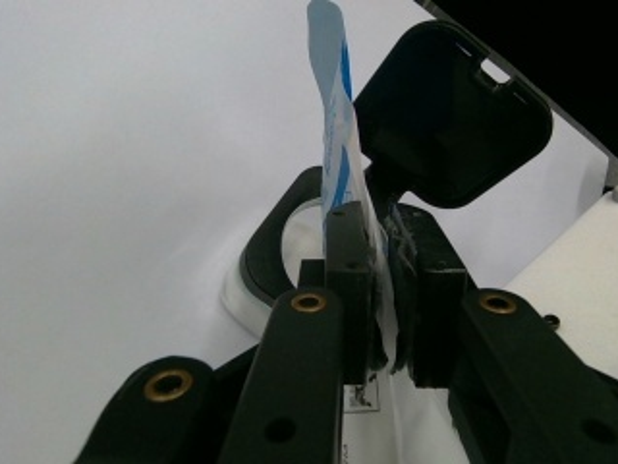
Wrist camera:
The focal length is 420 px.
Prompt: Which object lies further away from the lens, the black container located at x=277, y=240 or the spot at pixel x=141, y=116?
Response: The spot at pixel x=141, y=116

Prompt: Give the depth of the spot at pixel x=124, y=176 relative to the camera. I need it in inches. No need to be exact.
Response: 10 in

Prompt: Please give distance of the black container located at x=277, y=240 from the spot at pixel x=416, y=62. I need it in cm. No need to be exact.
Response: 9 cm

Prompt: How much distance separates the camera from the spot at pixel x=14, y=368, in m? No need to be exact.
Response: 0.21 m

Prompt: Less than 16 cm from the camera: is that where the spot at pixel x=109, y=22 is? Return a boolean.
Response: False

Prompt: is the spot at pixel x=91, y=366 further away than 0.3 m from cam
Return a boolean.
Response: False

